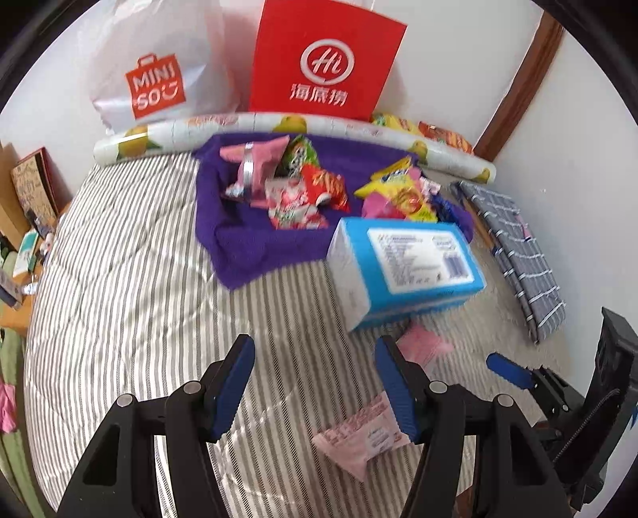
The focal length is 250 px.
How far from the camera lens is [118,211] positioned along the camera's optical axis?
0.23m

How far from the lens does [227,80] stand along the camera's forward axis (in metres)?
0.28

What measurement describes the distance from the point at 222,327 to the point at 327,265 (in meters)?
0.12

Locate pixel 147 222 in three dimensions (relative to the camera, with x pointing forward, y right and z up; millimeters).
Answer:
(238, -199, 65)

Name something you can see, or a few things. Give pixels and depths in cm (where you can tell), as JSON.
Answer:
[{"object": "flat pink snack packet", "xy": [365, 438], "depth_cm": 15.5}, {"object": "purple towel", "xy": [239, 247], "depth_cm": 20.9}, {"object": "bed", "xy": [119, 279], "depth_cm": 19.4}, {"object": "white plastic bag", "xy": [155, 67]}, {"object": "fruit-print roll", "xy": [180, 132], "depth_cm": 27.3}, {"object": "red paper bag", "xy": [326, 63]}]

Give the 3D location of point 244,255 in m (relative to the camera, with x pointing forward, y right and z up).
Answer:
(0.214, -0.063, 0.019)

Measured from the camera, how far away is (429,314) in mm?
253

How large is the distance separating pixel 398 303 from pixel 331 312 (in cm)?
6.8

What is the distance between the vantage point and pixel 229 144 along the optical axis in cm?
29.9

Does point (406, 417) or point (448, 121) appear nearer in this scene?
point (406, 417)

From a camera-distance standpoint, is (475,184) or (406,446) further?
(475,184)

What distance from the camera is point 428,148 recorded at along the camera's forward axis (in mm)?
401

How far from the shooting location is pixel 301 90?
317 millimetres

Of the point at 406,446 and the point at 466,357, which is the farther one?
the point at 466,357

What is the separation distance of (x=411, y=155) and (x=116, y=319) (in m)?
0.50

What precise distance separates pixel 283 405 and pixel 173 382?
0.301ft

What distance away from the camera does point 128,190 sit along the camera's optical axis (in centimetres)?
25.4

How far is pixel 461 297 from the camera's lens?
0.23 metres
